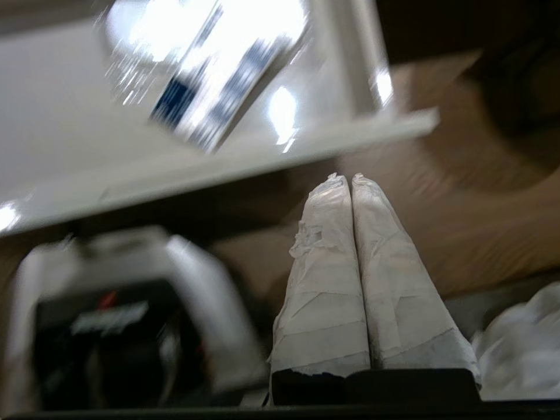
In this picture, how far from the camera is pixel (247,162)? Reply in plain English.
Around 376 millimeters.
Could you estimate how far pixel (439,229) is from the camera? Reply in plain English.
I'd estimate 984 millimeters.
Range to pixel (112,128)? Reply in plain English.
585 millimeters.
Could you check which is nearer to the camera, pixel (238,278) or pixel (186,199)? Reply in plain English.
Pixel (238,278) is nearer the lens.
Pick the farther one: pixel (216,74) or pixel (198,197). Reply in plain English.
I'd go with pixel (198,197).
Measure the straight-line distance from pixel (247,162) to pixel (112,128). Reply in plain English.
Best guess: 310 millimeters.
